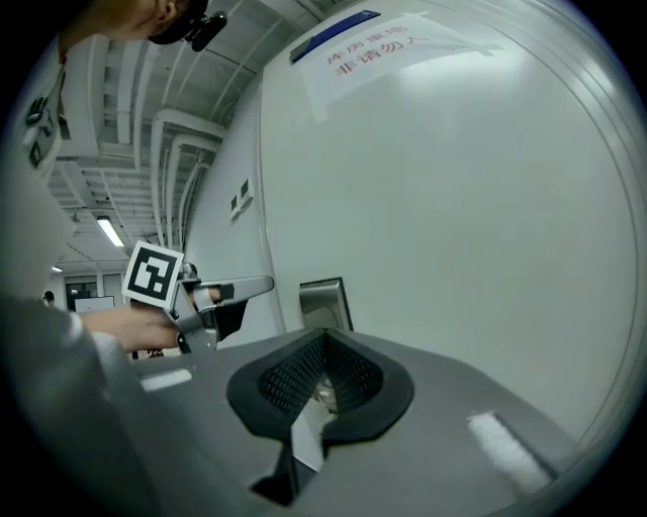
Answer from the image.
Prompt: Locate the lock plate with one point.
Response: (x=324, y=301)

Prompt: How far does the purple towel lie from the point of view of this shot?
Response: Purple towel not found.

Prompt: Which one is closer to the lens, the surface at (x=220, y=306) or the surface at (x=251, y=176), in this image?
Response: The surface at (x=220, y=306).

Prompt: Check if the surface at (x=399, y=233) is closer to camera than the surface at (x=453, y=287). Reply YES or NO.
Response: NO.

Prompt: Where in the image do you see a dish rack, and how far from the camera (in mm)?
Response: No dish rack in view.

